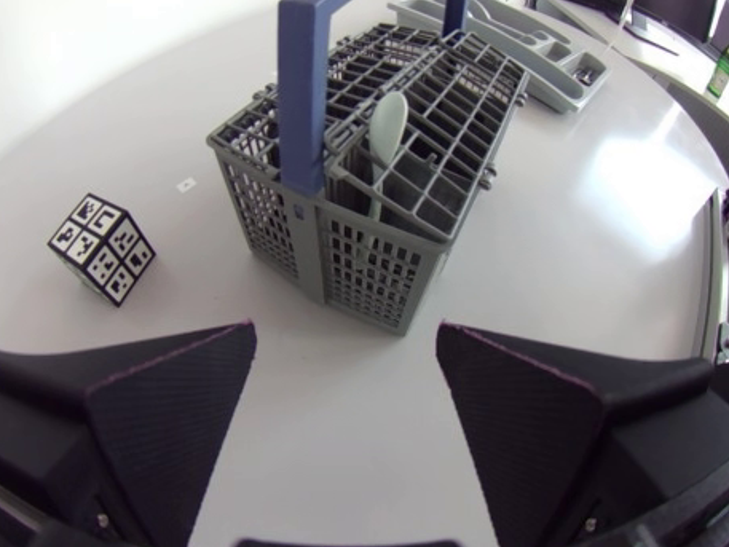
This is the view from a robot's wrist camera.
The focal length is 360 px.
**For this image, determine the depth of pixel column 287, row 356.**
around 24.4 cm

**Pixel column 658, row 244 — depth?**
around 31.6 cm

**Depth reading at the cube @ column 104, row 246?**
around 21.7 cm

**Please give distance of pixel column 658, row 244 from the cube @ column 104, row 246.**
around 54.0 cm

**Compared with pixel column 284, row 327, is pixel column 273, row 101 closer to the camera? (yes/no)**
yes

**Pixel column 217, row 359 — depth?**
around 7.8 cm

